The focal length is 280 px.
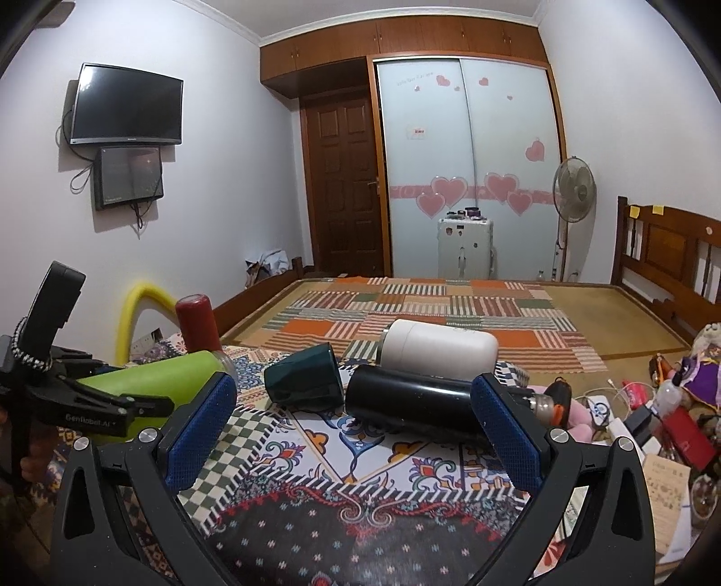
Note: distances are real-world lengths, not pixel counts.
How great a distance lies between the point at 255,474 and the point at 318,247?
9.610 ft

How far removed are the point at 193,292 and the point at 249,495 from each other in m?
1.590

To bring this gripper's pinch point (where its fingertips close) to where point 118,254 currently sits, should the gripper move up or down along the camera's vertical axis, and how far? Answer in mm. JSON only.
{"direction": "up", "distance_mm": 249}

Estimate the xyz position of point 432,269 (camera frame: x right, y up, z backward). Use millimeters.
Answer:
(651, 237, -2197)

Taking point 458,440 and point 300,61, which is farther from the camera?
point 300,61

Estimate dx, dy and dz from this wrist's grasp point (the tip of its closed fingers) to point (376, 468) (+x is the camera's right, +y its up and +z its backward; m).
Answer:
(0.021, -0.122, -0.098)

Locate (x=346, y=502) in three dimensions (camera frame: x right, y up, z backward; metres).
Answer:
(-0.005, -0.173, -0.191)

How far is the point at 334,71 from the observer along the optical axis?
1895 millimetres

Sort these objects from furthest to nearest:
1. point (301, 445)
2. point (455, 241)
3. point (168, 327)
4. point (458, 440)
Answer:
point (455, 241) → point (168, 327) → point (301, 445) → point (458, 440)

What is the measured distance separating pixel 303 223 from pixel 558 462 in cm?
312.0

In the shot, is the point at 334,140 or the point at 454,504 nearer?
the point at 454,504

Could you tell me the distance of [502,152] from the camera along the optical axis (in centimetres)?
170.2

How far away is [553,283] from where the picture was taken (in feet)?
3.972

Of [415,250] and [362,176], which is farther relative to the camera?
[362,176]

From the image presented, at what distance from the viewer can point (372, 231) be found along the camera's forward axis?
9.166ft

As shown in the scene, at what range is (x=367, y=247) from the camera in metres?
2.870

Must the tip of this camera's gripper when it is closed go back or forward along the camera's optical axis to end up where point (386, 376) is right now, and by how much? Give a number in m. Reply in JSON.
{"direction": "forward", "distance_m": 0.142}

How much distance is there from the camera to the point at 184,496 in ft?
0.594

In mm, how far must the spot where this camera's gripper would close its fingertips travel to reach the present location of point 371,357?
647

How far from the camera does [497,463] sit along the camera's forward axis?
20.7 cm

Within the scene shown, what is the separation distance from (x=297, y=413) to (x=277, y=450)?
0.065 m

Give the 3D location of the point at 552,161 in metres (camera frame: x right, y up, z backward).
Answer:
(1.579, 1.090, -1.581)

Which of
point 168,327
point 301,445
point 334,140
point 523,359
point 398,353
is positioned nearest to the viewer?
point 301,445

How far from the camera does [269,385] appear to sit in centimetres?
30.5

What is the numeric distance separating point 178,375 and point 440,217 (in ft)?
7.022

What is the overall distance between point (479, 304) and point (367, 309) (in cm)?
45.4

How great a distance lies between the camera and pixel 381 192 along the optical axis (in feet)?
6.808
